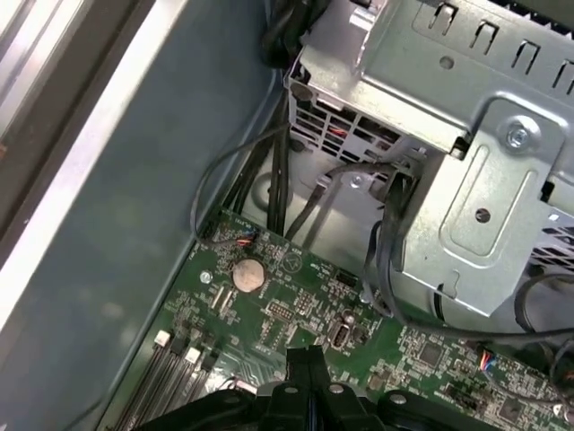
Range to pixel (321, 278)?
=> Roughly 22.4 cm.
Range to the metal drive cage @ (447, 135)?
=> Roughly 14.8 cm.
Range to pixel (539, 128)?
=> Roughly 14.5 cm.
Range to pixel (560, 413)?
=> Roughly 21.5 cm.
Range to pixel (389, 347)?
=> Roughly 22.0 cm.
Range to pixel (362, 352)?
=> Roughly 22.0 cm.
